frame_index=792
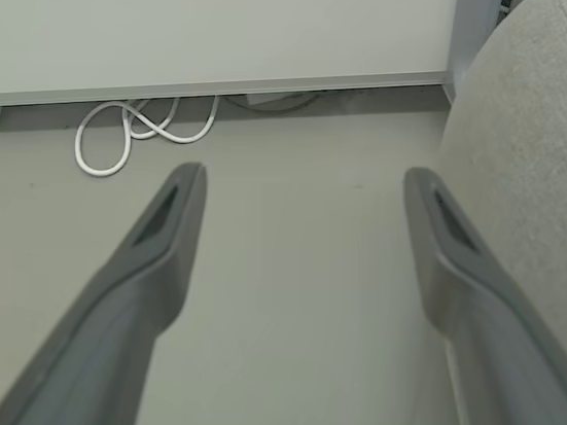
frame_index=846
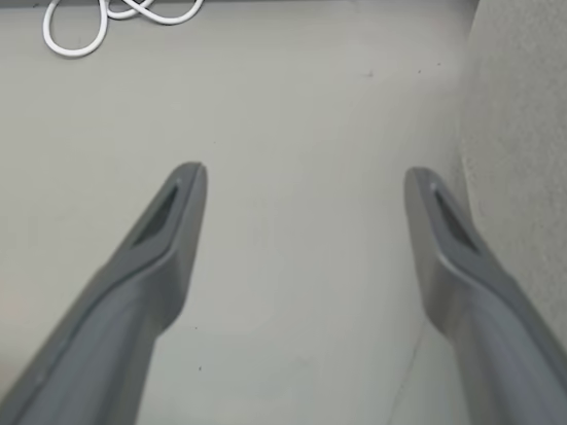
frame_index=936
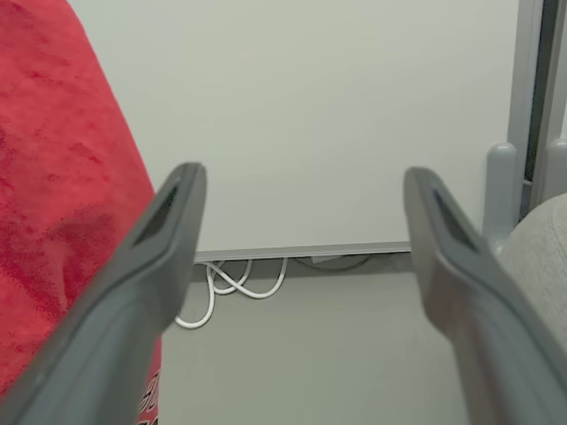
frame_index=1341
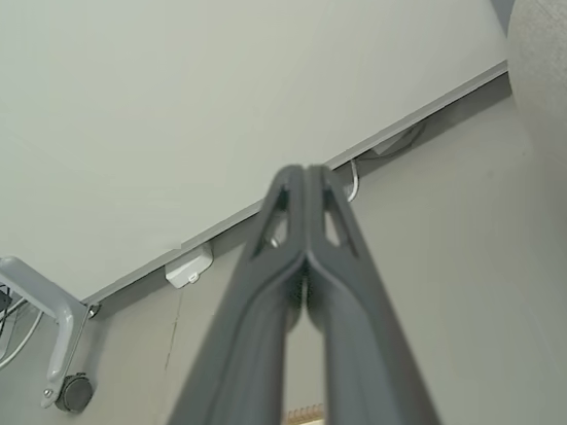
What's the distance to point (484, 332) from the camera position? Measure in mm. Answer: 589
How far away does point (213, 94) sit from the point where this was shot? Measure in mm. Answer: 765
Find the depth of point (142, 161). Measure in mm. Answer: 840
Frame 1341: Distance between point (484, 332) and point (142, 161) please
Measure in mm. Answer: 575
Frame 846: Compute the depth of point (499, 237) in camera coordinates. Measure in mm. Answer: 227
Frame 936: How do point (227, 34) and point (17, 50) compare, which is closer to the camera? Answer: point (17, 50)
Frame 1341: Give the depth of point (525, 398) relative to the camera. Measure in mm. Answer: 520
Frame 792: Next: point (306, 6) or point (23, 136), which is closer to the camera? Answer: point (306, 6)
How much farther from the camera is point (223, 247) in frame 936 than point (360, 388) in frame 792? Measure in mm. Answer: 372
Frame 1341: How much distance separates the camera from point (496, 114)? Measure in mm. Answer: 804
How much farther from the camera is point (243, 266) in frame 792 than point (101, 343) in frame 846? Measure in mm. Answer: 490
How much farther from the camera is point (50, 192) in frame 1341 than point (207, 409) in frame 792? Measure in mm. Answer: 412
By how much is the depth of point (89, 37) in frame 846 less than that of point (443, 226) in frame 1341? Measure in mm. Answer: 133
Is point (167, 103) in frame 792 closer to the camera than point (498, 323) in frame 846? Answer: Nope.
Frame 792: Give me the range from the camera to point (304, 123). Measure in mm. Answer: 715
